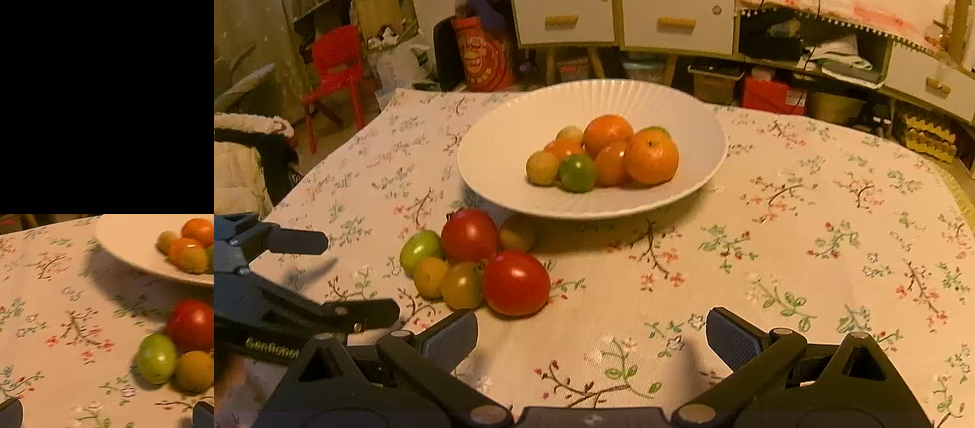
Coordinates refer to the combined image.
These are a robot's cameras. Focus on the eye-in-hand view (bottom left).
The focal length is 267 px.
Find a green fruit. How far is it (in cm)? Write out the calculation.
Position in the image: (156, 358)
Edges: (146, 384), (167, 337)
Apparent size = sqrt((167 - 146)^2 + (384 - 337)^2) = 51 px
True size ≈ 3.4 cm
Distance from the camera = focal length * true size / apparent size = 267 * 3.4 / 51 = 17.8 cm
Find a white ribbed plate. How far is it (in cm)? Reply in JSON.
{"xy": [130, 236], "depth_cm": 27.1}
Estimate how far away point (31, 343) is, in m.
0.210
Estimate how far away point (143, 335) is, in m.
0.206
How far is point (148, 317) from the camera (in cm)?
22.0
